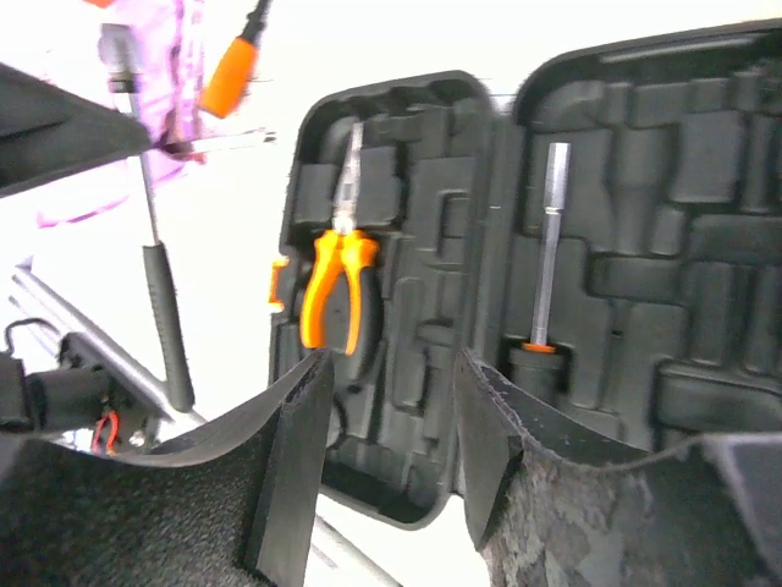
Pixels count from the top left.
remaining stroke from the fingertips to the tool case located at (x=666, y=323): 1.7 inches
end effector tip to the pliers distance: 6.3 inches
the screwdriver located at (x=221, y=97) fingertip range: 13.1 inches
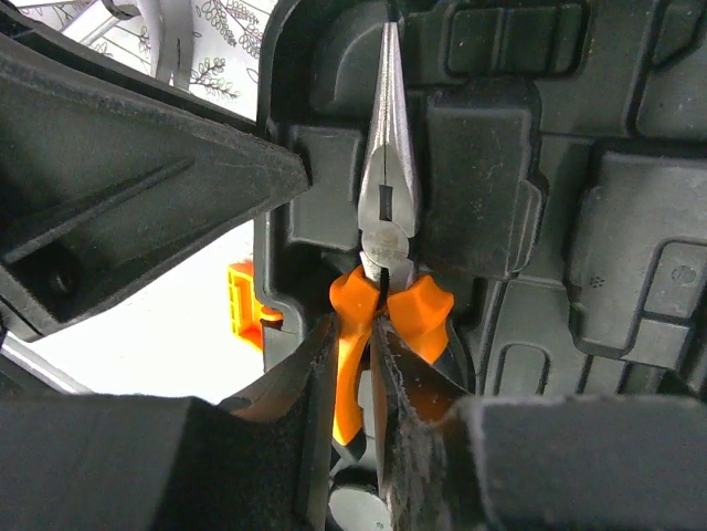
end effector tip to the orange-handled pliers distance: 1.0 inches
